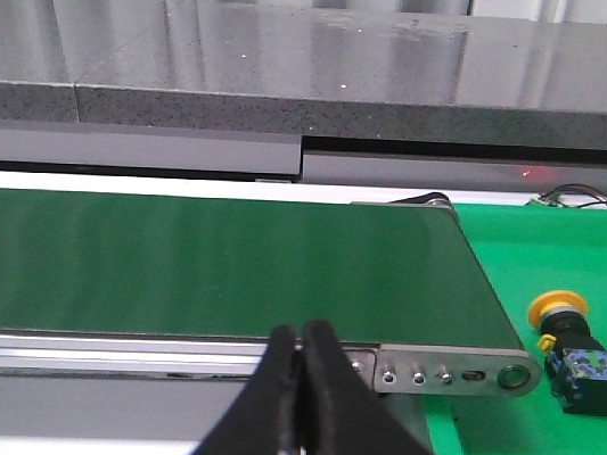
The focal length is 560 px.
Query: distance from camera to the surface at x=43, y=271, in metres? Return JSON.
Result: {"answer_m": 0.313}
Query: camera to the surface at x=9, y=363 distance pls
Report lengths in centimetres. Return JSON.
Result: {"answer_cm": 27.6}
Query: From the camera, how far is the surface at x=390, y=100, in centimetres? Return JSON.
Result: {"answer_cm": 55.5}
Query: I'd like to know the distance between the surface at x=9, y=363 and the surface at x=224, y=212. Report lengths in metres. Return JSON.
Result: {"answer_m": 0.160}
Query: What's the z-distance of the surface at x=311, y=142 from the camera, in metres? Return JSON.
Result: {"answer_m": 0.589}
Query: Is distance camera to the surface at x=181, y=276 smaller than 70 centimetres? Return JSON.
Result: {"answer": true}
